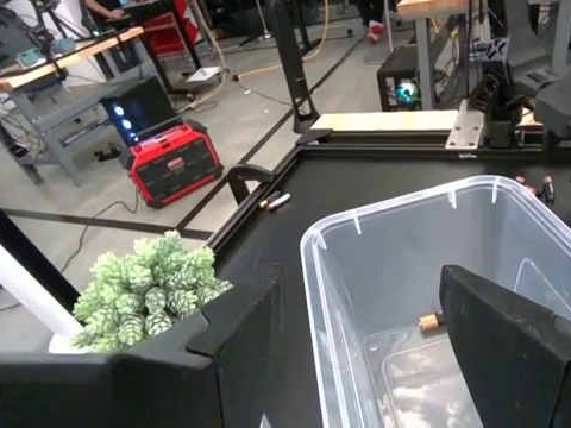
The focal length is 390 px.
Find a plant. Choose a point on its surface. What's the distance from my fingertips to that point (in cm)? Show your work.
Where the fingertips would meet: pixel (365, 284), depth ≈ 11.0 cm
Plant: pixel (152, 285), depth ≈ 37.0 cm
Forward = object depth - fingertip depth = 37.0 - 11.0 = 26.0 cm
Right of the fingertips ≈ -18.1 cm
Down from the fingertips ≈ 4.7 cm
Distance = √(forward² + right² + down²) = √(26.0² + (-18.1)² + 4.7²) = 32.0 cm
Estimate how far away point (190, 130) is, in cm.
246.8
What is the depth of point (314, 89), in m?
3.507
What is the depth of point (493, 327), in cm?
7.8
